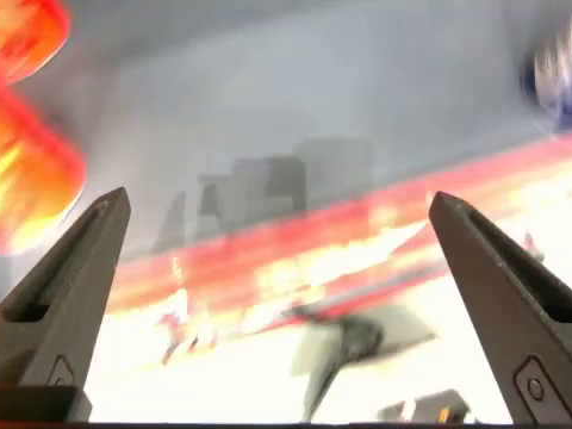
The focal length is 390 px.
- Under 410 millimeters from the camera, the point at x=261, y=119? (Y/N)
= Y
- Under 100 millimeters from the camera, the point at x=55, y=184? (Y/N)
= N
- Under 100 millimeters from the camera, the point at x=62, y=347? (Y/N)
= Y
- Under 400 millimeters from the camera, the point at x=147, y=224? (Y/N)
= Y
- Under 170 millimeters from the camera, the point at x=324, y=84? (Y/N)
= N
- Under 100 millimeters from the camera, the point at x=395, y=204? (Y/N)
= N
